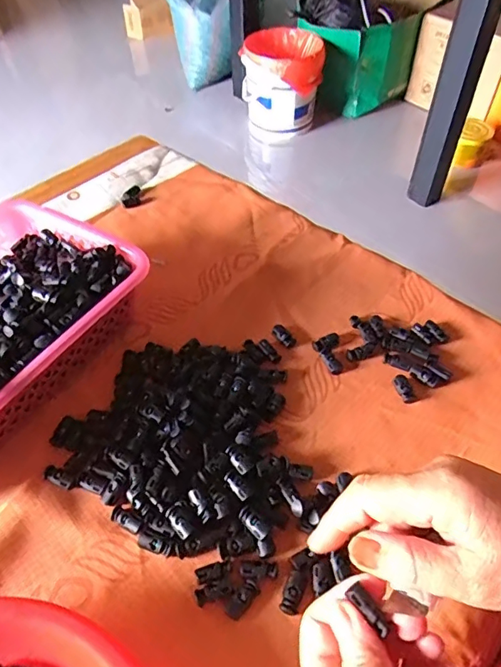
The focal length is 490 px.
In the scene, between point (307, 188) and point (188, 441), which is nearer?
point (188, 441)

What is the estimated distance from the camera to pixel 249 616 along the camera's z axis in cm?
34.3

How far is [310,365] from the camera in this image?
485mm

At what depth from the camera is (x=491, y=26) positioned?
94.8 cm

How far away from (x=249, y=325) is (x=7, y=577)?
0.300 metres

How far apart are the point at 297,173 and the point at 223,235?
1366 millimetres

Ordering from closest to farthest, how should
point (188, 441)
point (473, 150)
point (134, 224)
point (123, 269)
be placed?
point (188, 441) < point (123, 269) < point (134, 224) < point (473, 150)

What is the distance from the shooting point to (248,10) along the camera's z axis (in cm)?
158.5

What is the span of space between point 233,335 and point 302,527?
0.201 meters

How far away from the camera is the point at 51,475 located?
0.408 metres

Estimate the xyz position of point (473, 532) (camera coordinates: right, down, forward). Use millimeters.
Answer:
(105, 94, 232)

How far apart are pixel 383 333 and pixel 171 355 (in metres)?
0.216

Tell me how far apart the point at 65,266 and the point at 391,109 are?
1.682 meters

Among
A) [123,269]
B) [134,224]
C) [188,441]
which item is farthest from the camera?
[134,224]

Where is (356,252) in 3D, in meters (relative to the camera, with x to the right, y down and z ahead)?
(0.124, -0.095, 0.579)

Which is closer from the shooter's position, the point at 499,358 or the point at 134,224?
the point at 499,358

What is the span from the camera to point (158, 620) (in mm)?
342

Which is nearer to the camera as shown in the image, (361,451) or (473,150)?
(361,451)

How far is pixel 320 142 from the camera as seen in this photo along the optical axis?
1775mm

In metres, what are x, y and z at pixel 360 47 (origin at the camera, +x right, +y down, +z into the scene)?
(0.362, -0.944, 1.619)

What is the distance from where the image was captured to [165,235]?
623 mm

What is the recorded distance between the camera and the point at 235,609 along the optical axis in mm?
341

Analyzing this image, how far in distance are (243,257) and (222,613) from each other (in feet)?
1.260
